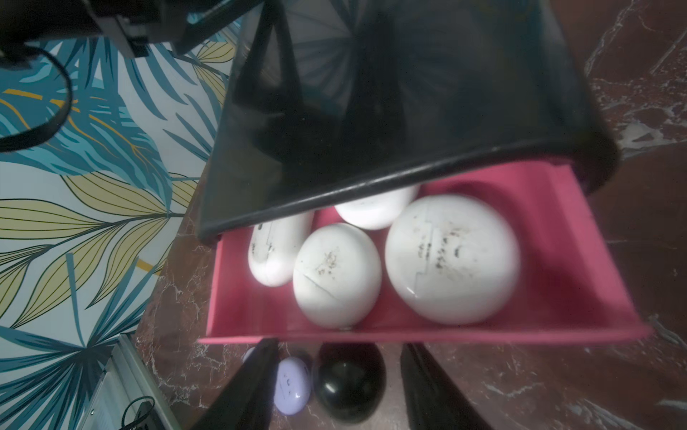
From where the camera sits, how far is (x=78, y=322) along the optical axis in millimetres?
490

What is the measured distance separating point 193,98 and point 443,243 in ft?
2.287

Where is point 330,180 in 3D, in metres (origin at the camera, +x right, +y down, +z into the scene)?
(-0.003, -0.011, 0.094)

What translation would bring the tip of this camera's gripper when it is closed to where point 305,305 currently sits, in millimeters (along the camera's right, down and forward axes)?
(-15, -12, 12)

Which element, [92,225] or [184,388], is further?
[92,225]

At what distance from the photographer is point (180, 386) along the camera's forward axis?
386 millimetres

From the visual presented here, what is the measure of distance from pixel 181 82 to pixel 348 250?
2.188ft

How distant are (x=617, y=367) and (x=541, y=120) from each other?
0.656ft

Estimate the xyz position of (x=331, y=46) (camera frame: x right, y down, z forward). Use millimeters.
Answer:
(-3, -77, 120)

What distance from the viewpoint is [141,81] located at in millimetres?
513

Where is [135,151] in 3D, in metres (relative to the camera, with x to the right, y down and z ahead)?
(-0.436, -0.122, 0.521)

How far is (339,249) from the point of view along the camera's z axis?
10.8 cm

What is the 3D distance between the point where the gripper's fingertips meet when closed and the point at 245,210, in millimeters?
72

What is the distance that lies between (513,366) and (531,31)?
0.692ft

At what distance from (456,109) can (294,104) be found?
79 mm

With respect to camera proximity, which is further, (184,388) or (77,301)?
(77,301)

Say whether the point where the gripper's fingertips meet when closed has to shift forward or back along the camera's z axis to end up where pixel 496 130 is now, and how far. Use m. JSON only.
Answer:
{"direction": "back", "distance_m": 0.028}

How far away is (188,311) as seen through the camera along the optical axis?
0.435m

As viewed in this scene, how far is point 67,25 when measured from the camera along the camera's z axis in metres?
0.098

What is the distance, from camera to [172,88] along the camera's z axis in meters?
0.558

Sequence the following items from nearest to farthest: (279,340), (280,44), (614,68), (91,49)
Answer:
(279,340)
(280,44)
(614,68)
(91,49)

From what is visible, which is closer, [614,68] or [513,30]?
[513,30]

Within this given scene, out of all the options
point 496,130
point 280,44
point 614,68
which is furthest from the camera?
point 614,68

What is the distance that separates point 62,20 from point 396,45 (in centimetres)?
13.3

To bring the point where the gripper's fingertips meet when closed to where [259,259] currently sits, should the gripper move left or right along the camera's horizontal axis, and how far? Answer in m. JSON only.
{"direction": "left", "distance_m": 0.041}

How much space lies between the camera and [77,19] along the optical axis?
0.319 feet

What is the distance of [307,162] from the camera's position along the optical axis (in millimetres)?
104
